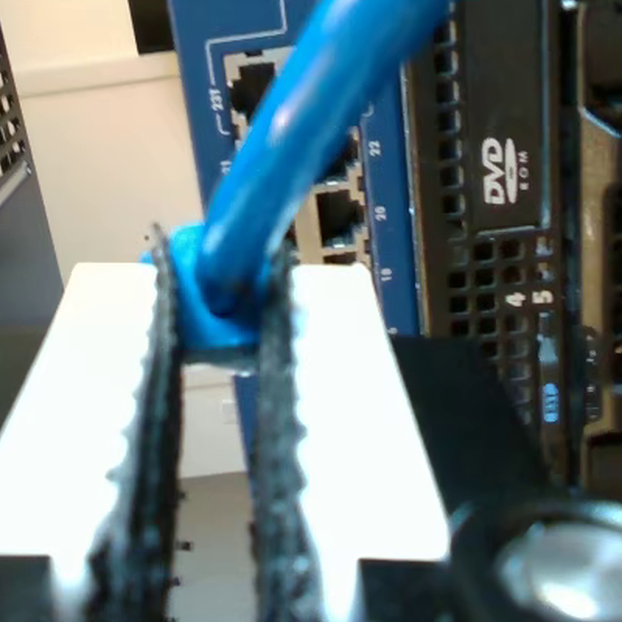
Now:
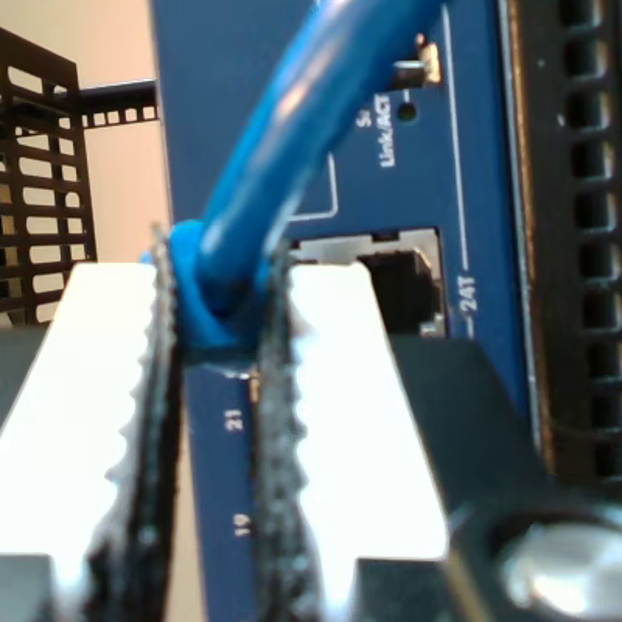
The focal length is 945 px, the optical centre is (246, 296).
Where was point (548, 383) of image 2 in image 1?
[416, 136]
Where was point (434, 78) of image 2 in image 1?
out of view
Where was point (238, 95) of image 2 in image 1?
out of view
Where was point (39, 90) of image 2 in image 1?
out of view
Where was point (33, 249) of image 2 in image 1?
out of view
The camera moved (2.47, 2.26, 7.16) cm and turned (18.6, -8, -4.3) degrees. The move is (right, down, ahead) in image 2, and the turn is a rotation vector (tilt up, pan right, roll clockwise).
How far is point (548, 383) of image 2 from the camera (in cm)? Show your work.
Same point in image 1: (416, 136)
Lens distortion: small
With the camera's turn undone = (416, 136) rotated by (-18.6, 8, 4.3) degrees = (558, 465)
Disparity in y = 465 - 383 = 82 px
Pixels from centre = 465 - 296 = 169 px
Depth = (focal length * move down - pixels from centre * move ahead) / disparity = (945 * 2.26 - 169 * 7.16) / 82 = (2135.7 - 1210.04) / 82 = 925.66 / 82 = 11.3 cm
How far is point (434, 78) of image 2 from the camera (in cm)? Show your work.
Same point in image 1: out of view, so can't triangulate
Estimated depth: about 11.8 cm
